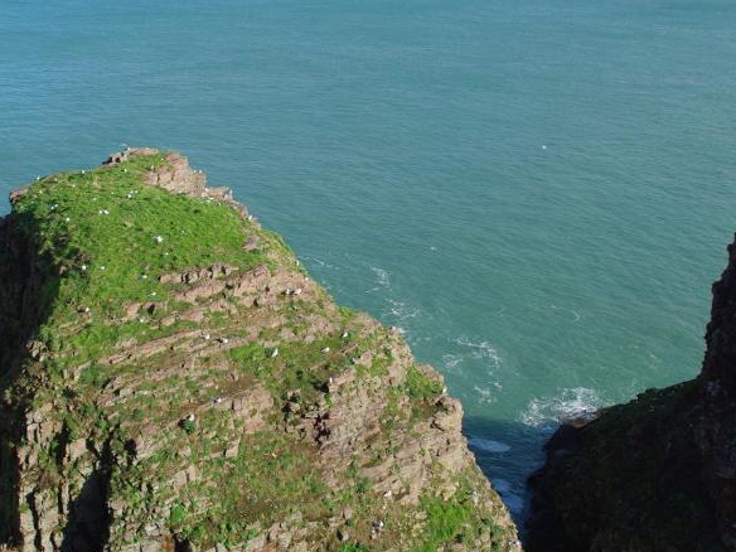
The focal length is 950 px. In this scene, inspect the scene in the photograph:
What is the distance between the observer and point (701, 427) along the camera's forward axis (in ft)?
133

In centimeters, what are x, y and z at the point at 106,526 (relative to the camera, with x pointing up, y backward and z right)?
(-716, -2726, -749)

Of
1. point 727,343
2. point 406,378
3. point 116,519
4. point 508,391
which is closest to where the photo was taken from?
point 116,519

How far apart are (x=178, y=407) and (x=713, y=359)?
24117 mm

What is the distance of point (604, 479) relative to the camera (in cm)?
4322

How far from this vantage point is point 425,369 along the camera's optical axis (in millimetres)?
35790

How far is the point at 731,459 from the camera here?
1526 inches

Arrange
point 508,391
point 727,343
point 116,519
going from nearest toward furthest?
point 116,519, point 727,343, point 508,391

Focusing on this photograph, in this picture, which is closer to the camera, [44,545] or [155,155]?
[44,545]

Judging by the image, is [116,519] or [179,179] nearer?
[116,519]

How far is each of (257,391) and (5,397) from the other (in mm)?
7597

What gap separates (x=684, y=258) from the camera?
72499 mm

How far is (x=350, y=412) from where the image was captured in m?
30.9

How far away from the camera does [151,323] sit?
103 ft

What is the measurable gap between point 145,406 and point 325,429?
5662 millimetres

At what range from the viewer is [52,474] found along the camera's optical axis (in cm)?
2736

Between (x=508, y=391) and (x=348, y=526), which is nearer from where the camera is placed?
(x=348, y=526)

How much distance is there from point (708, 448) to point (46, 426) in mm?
26665

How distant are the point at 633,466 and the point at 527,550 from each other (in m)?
6.01

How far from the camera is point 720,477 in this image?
3895cm

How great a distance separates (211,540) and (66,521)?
13.9ft

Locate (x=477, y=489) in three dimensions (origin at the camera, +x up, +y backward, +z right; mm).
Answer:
(-7319, -32984, 3724)

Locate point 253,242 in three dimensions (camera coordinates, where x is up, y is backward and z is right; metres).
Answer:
(1.29, -36.78, -4.42)
